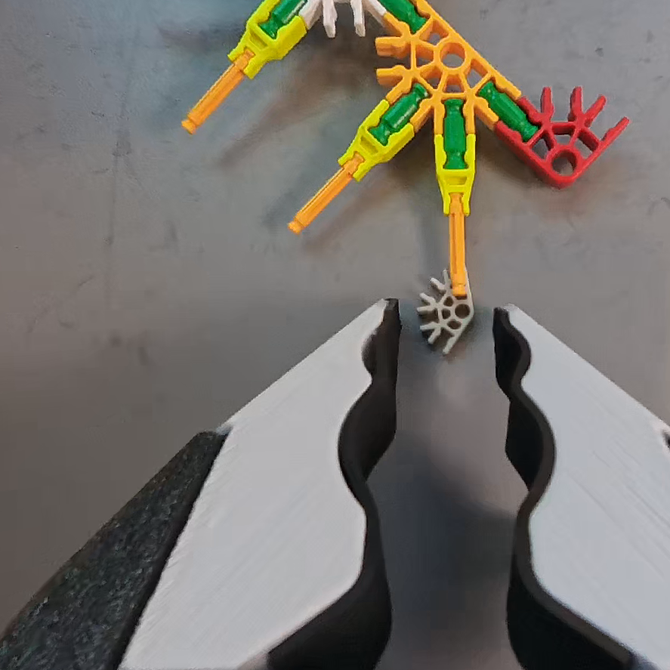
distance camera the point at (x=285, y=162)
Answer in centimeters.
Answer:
Close to 17.2 centimeters.
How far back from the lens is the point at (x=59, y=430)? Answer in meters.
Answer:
It's 0.172 meters away.
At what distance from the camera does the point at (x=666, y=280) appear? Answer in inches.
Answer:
About 5.7 inches from the camera.
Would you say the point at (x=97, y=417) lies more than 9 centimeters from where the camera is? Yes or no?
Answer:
Yes.
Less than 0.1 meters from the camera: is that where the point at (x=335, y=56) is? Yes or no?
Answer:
No.
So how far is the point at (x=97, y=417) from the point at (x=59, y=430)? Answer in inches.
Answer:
My estimate is 0.4 inches.
